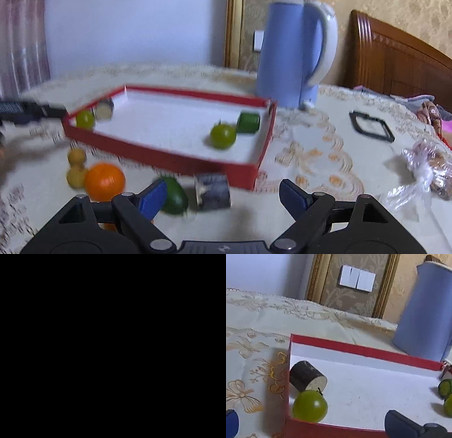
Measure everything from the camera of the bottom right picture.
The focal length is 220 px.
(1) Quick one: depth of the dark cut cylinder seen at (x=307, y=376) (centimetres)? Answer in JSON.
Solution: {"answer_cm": 24.4}
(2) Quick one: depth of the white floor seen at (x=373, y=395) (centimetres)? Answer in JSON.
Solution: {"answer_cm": 30.5}
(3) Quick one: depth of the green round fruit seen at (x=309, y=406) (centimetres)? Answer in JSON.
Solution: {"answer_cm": 20.4}
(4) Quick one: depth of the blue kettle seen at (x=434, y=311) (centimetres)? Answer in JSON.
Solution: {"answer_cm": 47.4}
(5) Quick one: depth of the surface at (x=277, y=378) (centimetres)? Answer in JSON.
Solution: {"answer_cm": 27.4}
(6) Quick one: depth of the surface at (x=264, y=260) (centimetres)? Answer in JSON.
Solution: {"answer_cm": 87.0}
